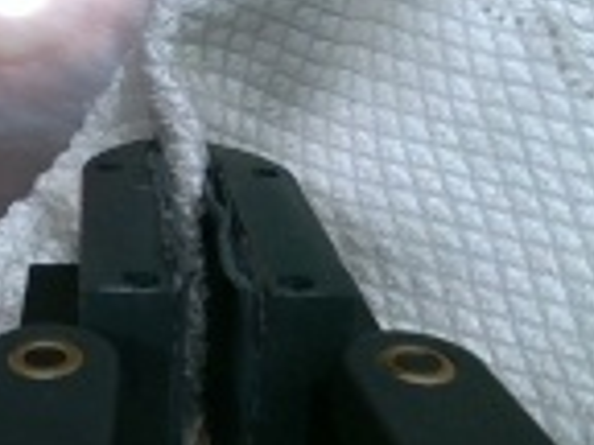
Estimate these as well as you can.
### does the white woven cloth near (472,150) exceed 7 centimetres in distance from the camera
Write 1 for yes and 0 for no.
1

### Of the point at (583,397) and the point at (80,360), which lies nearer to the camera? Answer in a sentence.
Looking at the point at (583,397) and the point at (80,360), what sits nearer the lens is the point at (80,360).

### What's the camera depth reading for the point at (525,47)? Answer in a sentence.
The range from the camera to the point at (525,47) is 11.0 centimetres.

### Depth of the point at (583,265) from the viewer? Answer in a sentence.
From the viewpoint of this photo, the point at (583,265) is 10.2 centimetres away.

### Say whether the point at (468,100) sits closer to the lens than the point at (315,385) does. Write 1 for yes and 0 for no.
0

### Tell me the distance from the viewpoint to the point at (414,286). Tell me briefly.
The depth of the point at (414,286) is 10.2 centimetres.

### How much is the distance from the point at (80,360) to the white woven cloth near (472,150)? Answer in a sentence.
The 3D distance between the point at (80,360) and the white woven cloth near (472,150) comes to 5.6 centimetres.

